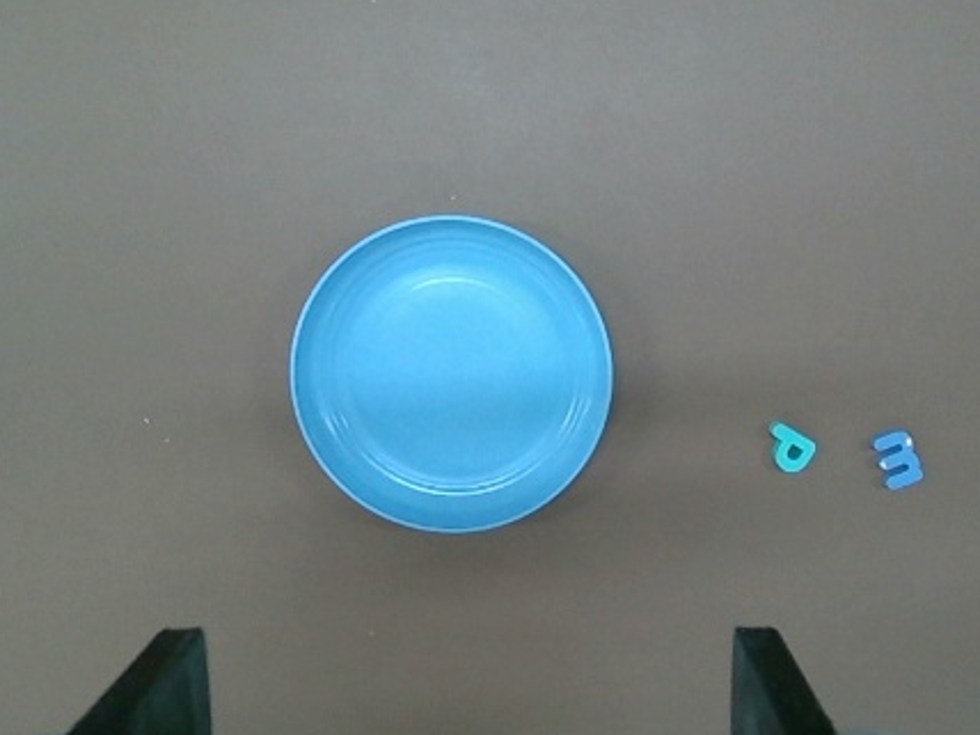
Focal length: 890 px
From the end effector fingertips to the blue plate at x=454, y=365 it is 0.402 m.
